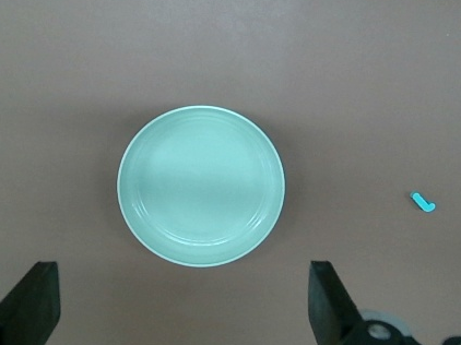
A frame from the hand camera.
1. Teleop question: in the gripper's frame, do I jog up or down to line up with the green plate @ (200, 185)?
down
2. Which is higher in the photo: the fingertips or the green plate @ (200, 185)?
the green plate @ (200, 185)
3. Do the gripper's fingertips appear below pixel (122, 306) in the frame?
no
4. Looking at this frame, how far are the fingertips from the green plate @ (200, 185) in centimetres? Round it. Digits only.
36
